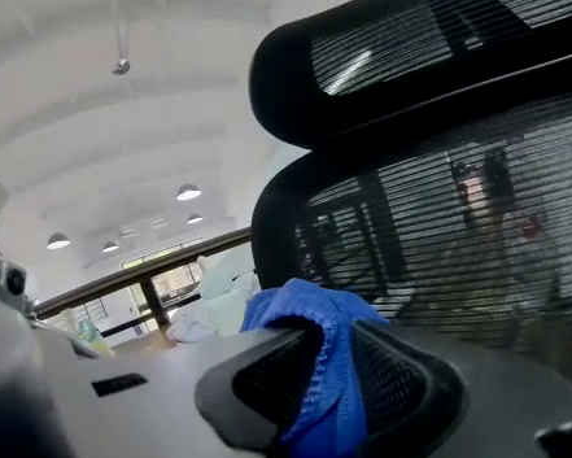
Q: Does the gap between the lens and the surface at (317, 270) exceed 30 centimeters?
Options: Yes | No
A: No
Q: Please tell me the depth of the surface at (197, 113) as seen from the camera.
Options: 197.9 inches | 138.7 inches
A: 138.7 inches
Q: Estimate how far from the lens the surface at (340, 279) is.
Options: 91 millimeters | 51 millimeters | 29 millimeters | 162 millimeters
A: 162 millimeters
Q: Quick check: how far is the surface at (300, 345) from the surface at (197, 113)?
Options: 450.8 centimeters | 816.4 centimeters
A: 450.8 centimeters
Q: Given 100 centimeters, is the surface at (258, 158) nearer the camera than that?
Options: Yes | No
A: No
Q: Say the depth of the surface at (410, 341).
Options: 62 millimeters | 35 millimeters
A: 62 millimeters
